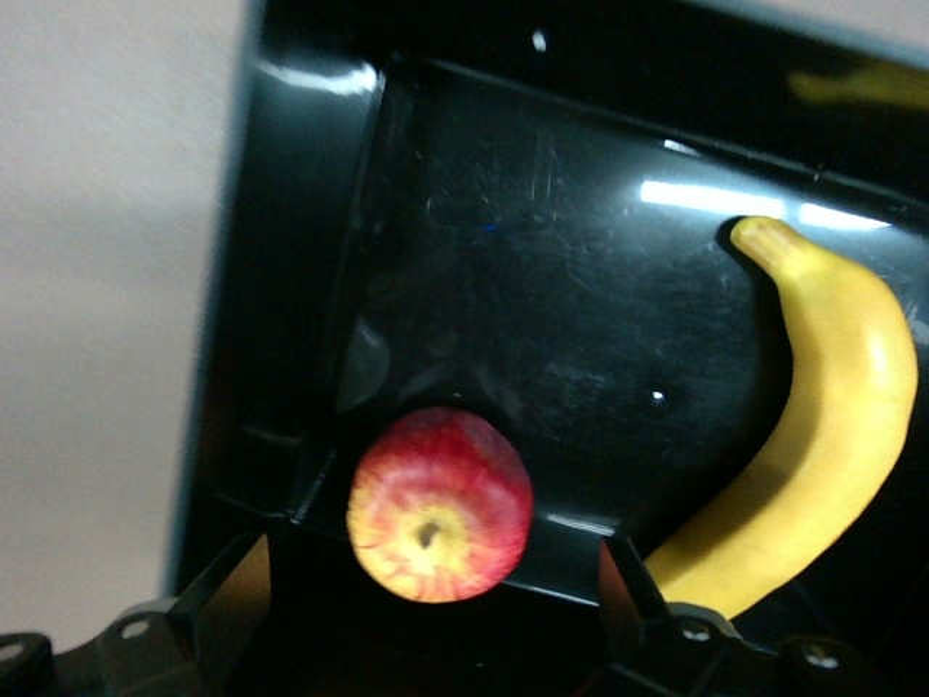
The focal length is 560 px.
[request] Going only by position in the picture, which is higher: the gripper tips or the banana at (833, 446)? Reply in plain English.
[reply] The banana at (833, 446) is higher in the picture.
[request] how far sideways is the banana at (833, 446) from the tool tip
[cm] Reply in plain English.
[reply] The horizontal offset in the image from the tool tip to the banana at (833, 446) is 14.9cm to the right.
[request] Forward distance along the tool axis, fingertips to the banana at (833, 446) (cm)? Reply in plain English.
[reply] The forward offset of the banana at (833, 446) from the gripper's fingertips along the gripper's pointing direction is 5.0cm.
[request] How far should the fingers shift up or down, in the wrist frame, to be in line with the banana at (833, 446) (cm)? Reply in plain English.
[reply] In the gripper frame, the banana at (833, 446)'s up/down displacement from the approach line is 2.3cm up.
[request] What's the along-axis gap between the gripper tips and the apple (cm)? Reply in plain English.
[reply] The fingertips would come level with the apple after a forward move of 3.4cm.
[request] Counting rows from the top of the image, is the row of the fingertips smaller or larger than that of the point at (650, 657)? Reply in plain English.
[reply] The row number is smaller for the fingertips.
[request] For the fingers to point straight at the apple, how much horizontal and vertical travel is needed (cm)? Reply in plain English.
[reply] To point right at the apple, I need to shift 0.0cm to the right and 0.8cm up.
